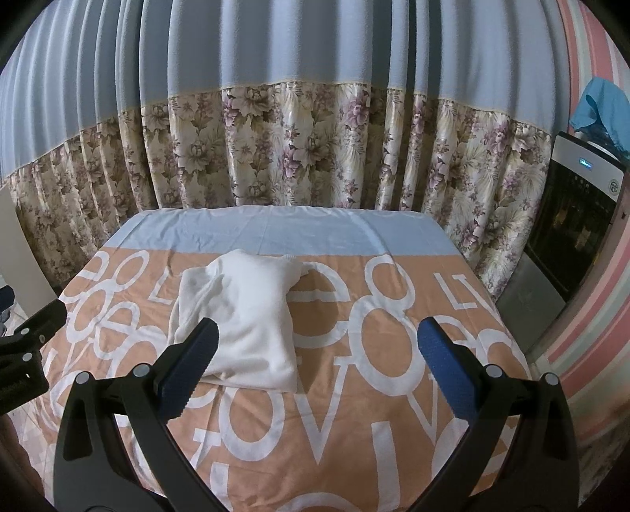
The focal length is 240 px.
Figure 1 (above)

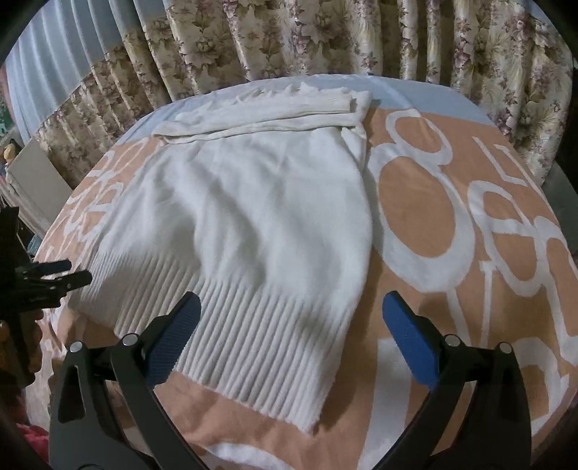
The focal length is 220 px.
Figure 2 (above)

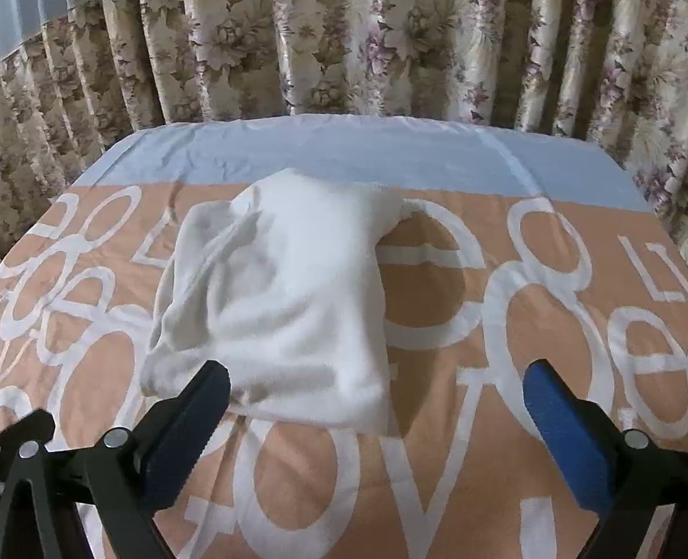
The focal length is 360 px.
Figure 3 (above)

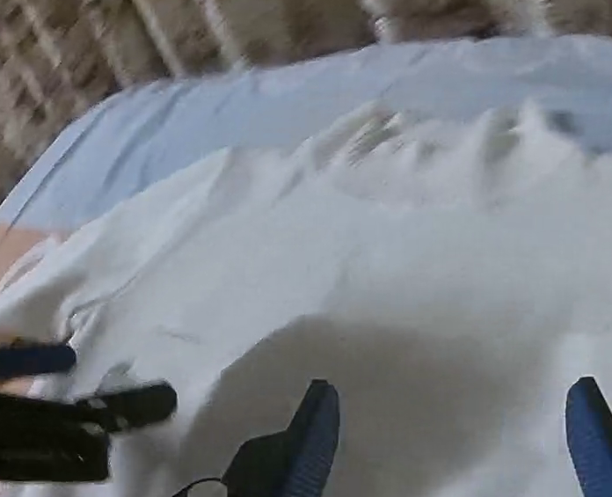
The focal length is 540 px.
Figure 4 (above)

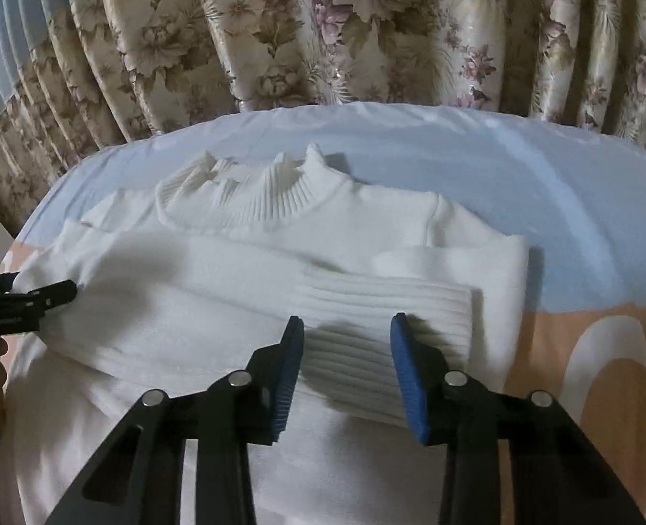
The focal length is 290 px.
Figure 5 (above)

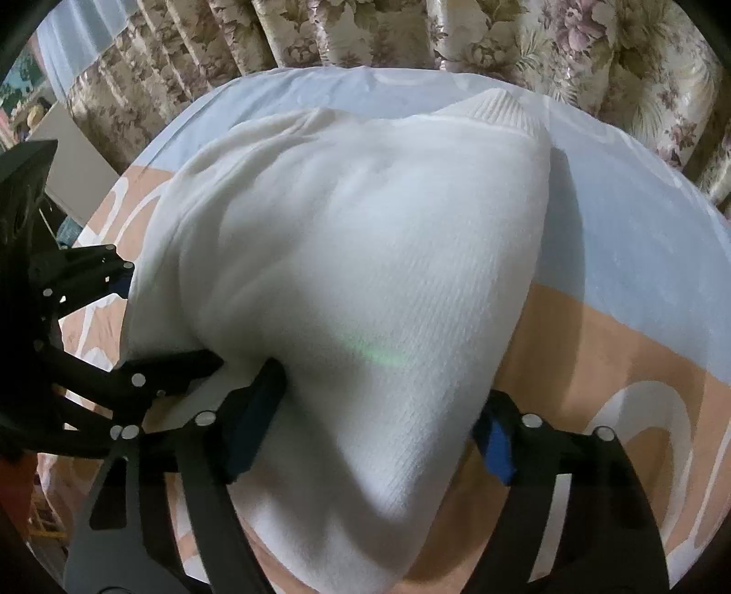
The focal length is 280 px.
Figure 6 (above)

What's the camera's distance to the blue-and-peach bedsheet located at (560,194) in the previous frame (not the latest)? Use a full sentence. The photo places the blue-and-peach bedsheet located at (560,194) in the previous frame (not the latest) at a depth of 15.3 cm.
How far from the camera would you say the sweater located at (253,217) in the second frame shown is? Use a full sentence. The sweater located at (253,217) in the second frame shown lies at roughly 20.2 cm from the camera.
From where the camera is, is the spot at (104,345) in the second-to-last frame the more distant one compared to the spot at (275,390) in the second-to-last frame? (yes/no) Yes
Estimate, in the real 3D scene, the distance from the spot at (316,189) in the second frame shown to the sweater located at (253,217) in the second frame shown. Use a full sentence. As the crow flies, the spot at (316,189) in the second frame shown to the sweater located at (253,217) in the second frame shown is 6.4 cm.
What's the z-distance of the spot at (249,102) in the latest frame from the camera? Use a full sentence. From where the picture was taken, the spot at (249,102) in the latest frame is about 26.4 cm away.
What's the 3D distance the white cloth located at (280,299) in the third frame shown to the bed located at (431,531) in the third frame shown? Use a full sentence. The actual distance between the white cloth located at (280,299) in the third frame shown and the bed located at (431,531) in the third frame shown is close to 19.2 cm.
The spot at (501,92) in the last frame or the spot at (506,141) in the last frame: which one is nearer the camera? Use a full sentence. Between the spot at (501,92) in the last frame and the spot at (506,141) in the last frame, the one more in the foreground is the spot at (506,141) in the last frame.
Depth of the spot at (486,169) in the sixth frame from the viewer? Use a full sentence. The photo places the spot at (486,169) in the sixth frame at a depth of 10.5 cm.
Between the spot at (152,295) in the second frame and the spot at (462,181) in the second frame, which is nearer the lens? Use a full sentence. Between the spot at (462,181) in the second frame and the spot at (152,295) in the second frame, the one more in the foreground is the spot at (152,295) in the second frame.
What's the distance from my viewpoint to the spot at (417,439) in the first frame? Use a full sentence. Relative to the camera, the spot at (417,439) in the first frame sits at a depth of 21.2 cm.
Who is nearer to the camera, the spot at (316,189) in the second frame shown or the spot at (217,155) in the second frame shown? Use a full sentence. Comparing how far the spot at (316,189) in the second frame shown and the spot at (217,155) in the second frame shown are from the camera, the nearer is the spot at (316,189) in the second frame shown.
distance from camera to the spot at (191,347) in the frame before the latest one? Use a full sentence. From where the picture was taken, the spot at (191,347) in the frame before the latest one is about 13.5 cm away.
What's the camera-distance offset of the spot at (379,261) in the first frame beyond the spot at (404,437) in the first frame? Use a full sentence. Compared with the spot at (404,437) in the first frame, the spot at (379,261) in the first frame is farther from the lens by 29.6 cm.
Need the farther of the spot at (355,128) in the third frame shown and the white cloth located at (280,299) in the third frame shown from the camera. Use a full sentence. Comparing the spot at (355,128) in the third frame shown with the white cloth located at (280,299) in the third frame shown, the object at greater depth is the spot at (355,128) in the third frame shown.
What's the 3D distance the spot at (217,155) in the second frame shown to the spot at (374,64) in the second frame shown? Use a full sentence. Taking depth into account, the spot at (217,155) in the second frame shown and the spot at (374,64) in the second frame shown are 58.8 cm apart.
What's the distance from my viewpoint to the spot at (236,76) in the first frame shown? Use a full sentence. The distance from the camera to the spot at (236,76) in the first frame shown is 63.3 cm.
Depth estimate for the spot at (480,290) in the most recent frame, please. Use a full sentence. The z-distance from the camera to the spot at (480,290) in the most recent frame is 8.1 cm.
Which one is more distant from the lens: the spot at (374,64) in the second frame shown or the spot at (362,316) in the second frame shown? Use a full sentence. When the spot at (374,64) in the second frame shown and the spot at (362,316) in the second frame shown are compared by camera distance, the farther is the spot at (374,64) in the second frame shown.
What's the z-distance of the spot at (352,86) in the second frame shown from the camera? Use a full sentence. The distance between the lens and the spot at (352,86) in the second frame shown is 39.5 cm.
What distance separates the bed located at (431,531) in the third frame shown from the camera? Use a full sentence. The estimated depth of the bed located at (431,531) in the third frame shown from the camera is 17.7 cm.
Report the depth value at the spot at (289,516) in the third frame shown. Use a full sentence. From the look of it, the spot at (289,516) in the third frame shown is 19.0 cm from the camera.
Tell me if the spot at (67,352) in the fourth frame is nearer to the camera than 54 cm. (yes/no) Yes
